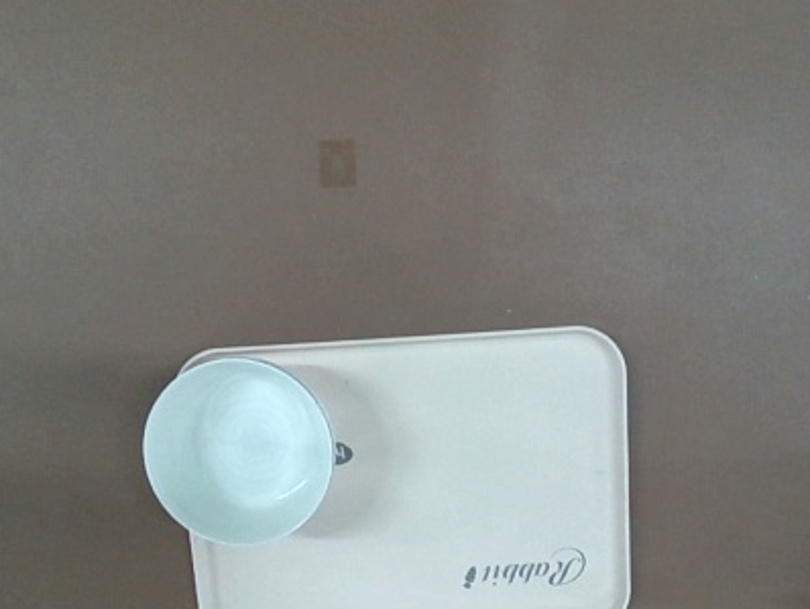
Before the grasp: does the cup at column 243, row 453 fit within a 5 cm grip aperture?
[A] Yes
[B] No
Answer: B
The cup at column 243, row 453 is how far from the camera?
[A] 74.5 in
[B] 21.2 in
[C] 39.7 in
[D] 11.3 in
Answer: B
